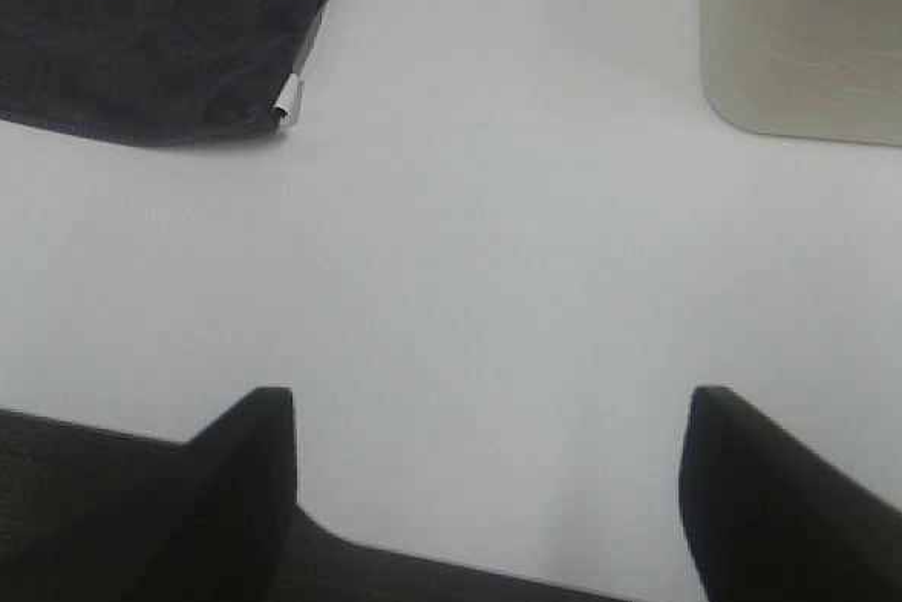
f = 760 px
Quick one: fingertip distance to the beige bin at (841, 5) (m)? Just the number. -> 0.262
